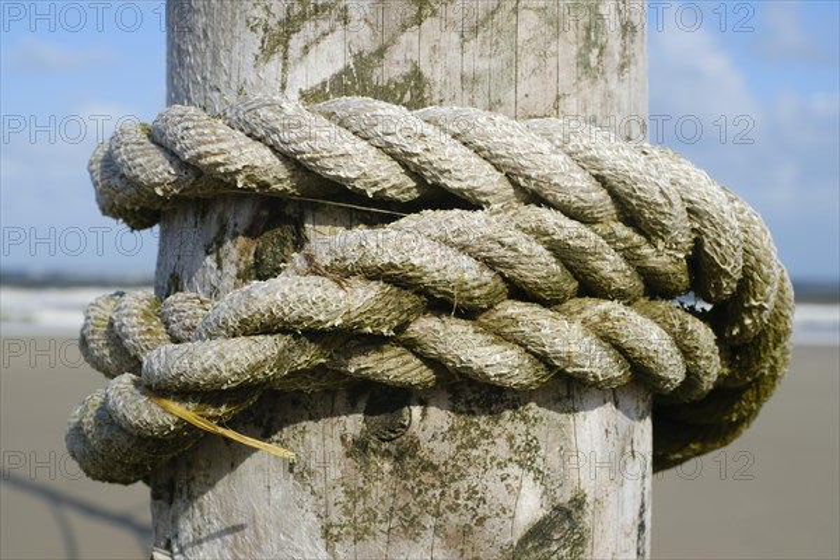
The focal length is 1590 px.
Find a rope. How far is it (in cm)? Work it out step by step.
Position in the image: (437, 272)
Endpoints: (95, 300), (784, 272)
Size in pixels = √((784 - 95)² + (300 - 272)²) = 690 px
True size ≈ 34.0 cm
Depth = focal length · true size / size in pixels = 1590 · 34.0 / 690 = 78.3 cm
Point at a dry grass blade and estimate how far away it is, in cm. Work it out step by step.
Position in the image: (217, 429)
Endpoints: (149, 398), (293, 459)
Size in pixels = √((293 - 149)² + (459 - 398)²) = 156 px
True size ≈ 7.7 cm
Depth = focal length · true size / size in pixels = 1590 · 7.7 / 156 = 78.5 cm
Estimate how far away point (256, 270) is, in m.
0.800
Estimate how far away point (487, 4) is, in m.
0.783
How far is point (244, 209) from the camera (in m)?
0.804
